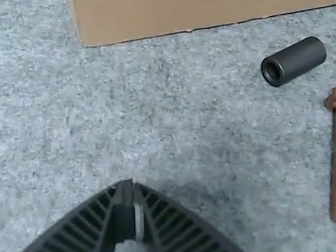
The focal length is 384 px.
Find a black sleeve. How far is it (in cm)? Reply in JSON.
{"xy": [293, 59], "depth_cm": 20.1}
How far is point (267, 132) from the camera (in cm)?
20.1
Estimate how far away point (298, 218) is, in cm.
18.2
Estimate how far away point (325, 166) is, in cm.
19.3
